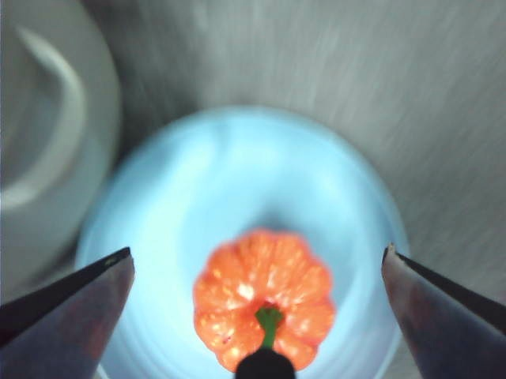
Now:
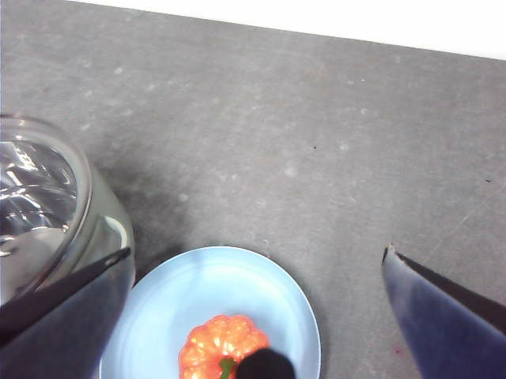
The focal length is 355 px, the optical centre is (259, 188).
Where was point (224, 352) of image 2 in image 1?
[266, 297]
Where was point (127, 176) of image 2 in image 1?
out of view
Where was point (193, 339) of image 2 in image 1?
[216, 272]
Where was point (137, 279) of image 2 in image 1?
[130, 149]
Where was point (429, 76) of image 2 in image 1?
out of view
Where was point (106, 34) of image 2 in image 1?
out of view
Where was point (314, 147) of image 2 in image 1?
out of view
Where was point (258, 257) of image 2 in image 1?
[321, 137]
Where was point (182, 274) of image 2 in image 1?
[198, 150]
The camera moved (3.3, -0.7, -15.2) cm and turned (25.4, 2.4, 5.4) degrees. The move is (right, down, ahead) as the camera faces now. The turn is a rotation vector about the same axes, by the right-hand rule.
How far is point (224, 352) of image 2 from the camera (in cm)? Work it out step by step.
In image 1: (266, 297)
Lens distortion: small
Corrected for the turn = (266, 297) rotated by (-25.4, -2.4, -5.4) degrees = (273, 512)
Shift in y = 512 - 352 = 160 px
Pixels from centre = 512 - 188 = 324 px
Depth = (focal length × move down - pixels from centre × move ahead) / shift = (355 × (-0.7) - 324 × (-15.2)) / 160 = (-248.5 - (-4924.8)) / 160 = 4676.3 / 160 = 29.2 cm
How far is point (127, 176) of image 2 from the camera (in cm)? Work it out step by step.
In image 1: out of view, so can't triangulate
Estimated depth ≈ 47.8 cm
